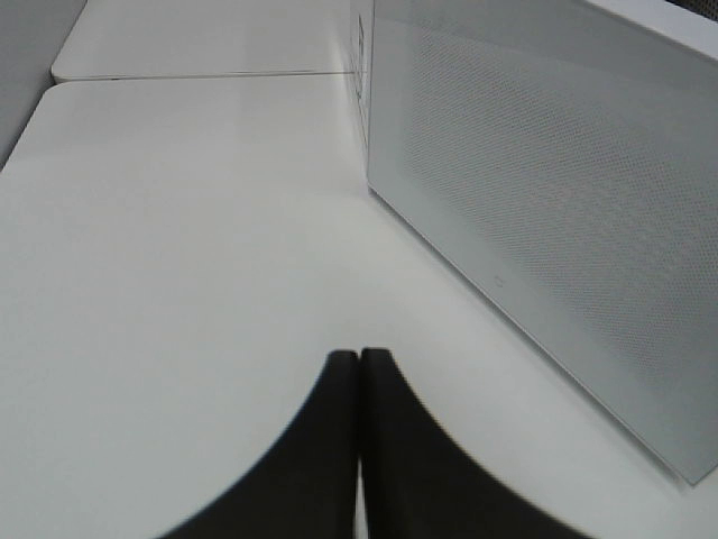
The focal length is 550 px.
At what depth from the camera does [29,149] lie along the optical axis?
1.315ft

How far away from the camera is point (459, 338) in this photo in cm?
30.0

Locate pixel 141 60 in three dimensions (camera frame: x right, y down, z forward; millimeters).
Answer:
(-186, -160, 484)

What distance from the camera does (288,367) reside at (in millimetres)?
287

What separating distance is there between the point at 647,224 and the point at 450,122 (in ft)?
0.352

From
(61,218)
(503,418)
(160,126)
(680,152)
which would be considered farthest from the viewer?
(160,126)

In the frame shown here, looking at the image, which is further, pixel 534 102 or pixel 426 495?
pixel 534 102

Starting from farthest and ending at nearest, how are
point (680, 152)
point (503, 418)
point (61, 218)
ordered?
point (61, 218), point (503, 418), point (680, 152)

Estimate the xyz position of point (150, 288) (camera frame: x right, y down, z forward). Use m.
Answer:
(-0.118, 0.025, 0.320)

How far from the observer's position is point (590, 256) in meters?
0.234

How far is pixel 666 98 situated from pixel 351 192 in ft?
0.734

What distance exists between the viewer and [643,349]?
0.763ft

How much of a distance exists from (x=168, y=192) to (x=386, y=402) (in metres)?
0.317

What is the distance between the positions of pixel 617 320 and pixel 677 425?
52 mm

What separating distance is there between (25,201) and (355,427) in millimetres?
355

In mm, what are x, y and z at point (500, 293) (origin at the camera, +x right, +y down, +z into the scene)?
(80, 27, 308)

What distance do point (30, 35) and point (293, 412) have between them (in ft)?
1.222

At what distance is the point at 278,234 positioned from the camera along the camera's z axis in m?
0.350

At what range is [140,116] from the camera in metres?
0.431

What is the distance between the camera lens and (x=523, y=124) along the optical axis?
23.4cm

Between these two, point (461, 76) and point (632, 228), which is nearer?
point (632, 228)

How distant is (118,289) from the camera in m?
0.319

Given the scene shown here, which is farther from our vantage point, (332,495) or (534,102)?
(534,102)
